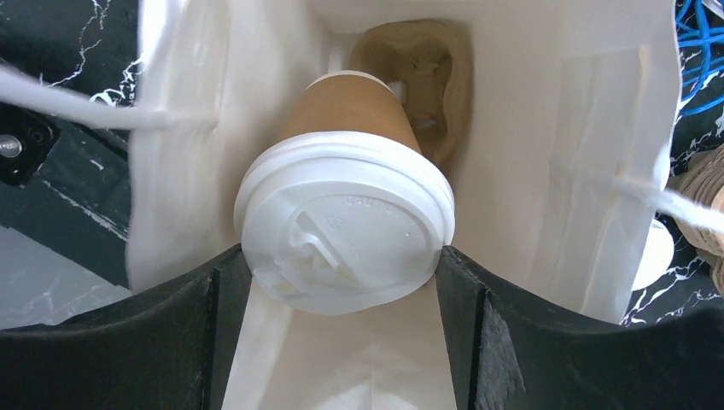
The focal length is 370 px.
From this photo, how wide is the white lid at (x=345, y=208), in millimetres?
About 81 mm.
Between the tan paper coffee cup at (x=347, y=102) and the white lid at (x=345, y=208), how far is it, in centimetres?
They're about 5.4 cm apart.
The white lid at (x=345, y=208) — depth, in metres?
Maybe 0.126 m.
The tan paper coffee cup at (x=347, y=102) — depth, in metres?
It's about 0.156 m away.
